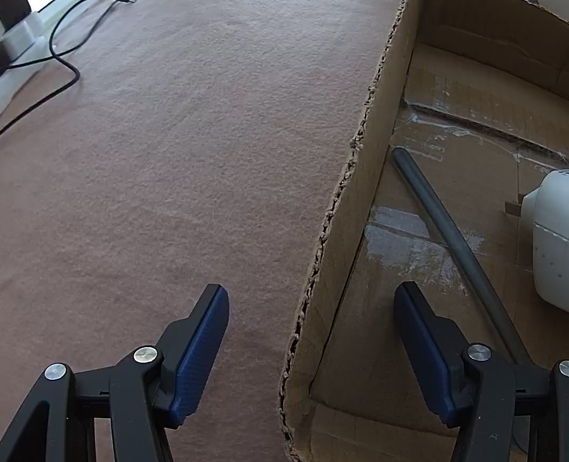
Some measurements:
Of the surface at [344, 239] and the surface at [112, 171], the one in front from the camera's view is the surface at [344, 239].
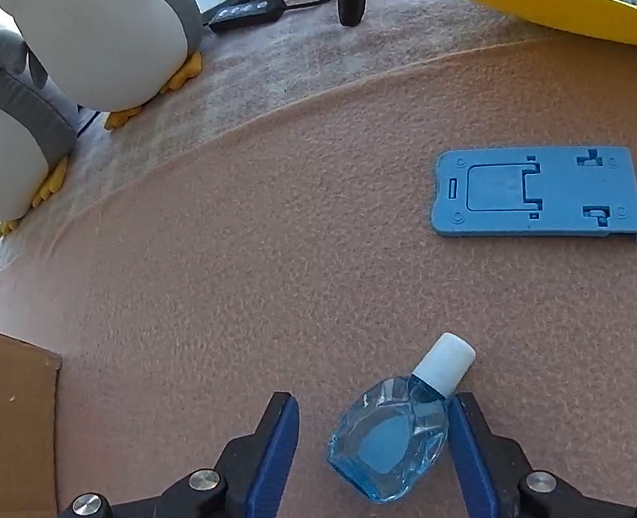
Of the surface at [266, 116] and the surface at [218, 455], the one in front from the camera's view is the surface at [218, 455].
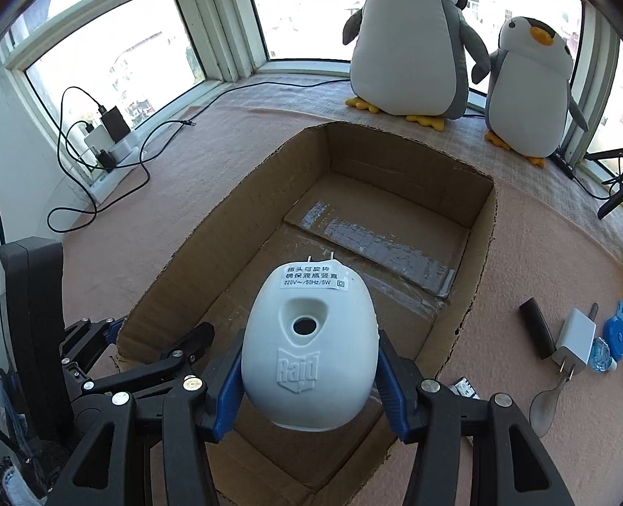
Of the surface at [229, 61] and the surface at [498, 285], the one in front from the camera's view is the surface at [498, 285].
